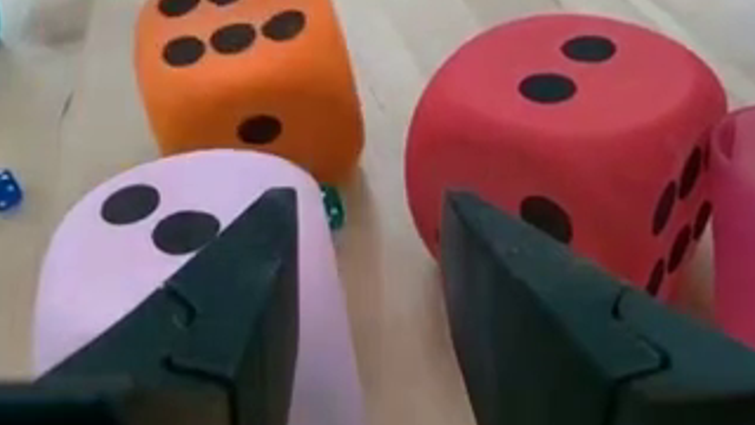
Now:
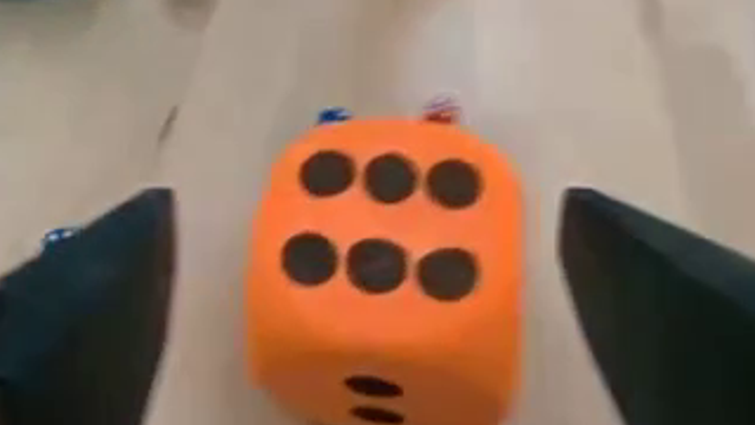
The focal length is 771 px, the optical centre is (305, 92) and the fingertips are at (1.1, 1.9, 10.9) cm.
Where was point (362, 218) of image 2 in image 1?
[215, 18]
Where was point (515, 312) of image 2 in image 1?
[342, 43]
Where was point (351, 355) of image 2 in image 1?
[229, 89]
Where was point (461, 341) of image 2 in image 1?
[308, 61]
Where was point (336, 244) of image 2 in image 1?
[200, 37]
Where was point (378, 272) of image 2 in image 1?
[235, 41]
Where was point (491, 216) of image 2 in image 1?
out of view
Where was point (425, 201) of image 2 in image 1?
out of view
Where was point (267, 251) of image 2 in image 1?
[151, 56]
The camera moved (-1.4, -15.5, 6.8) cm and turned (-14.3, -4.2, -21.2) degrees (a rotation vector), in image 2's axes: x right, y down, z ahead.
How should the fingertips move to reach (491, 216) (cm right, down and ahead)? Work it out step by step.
In image 1: out of view, so can't triangulate
Depth ≈ 22.4 cm
Right of the camera = (x − centre x) × depth ÷ focal length = (491 − 305) × 22.4 ÷ 771 = 5.4 cm
Down from the camera = (y − centre y) × depth ÷ focal length = (216 − 92) × 22.4 ÷ 771 = 3.6 cm
Offset = (right, down, depth) − fingertips = (5.4, 3.6, 22.4) − (1.1, 1.9, 10.9) = (4.3, 1.7, 11.5) cm
Between the fingers? no
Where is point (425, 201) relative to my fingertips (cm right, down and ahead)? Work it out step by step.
In image 1: out of view, so can't triangulate
Depth ≈ 22.8 cm
Right of the camera = (x − centre x) × depth ÷ focal length = (425 − 305) × 22.8 ÷ 771 = 3.5 cm
Down from the camera = (y − centre y) × depth ÷ focal length = (201 − 92) × 22.8 ÷ 771 = 3.2 cm
Offset = (right, down, depth) − fingertips = (3.5, 3.2, 22.8) − (1.1, 1.9, 10.9) = (2.4, 1.3, 11.9) cm
Between the fingers? no
